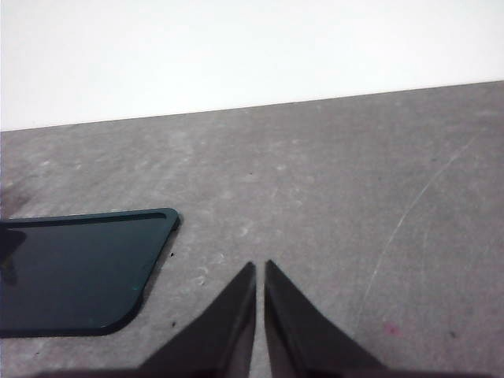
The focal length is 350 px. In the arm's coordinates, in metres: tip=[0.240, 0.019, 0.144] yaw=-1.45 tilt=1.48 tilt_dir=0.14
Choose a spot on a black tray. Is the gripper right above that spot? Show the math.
Black tray: pixel (78, 272)
Where the gripper would land: below the image
Error right in the image ≈ -0.192 m
Error up in the image ≈ 0.167 m
Image right, in the arm's axes = (cos(yaw), sin(yaw)) = (cos(-1.45), sin(-1.45)) = (0.121, -0.993)
Image up, in the arm's axes = (-sin(yaw), cos(yaw)) = (0.993, 0.121)
Move = error right · image right + error up · image up = -0.192 · (0.121, -0.993) + 0.167 · (0.993, 0.121) = (0.143, 0.211) m
New position = tip + move = (0.240, 0.019) + (0.143, 0.211) = (0.383, 0.230) m
Distance to move = √(0.143² + 0.211²) = 0.255 m
Lined up (within 0.02 m)? 0.255 ≥ 0.02, so no
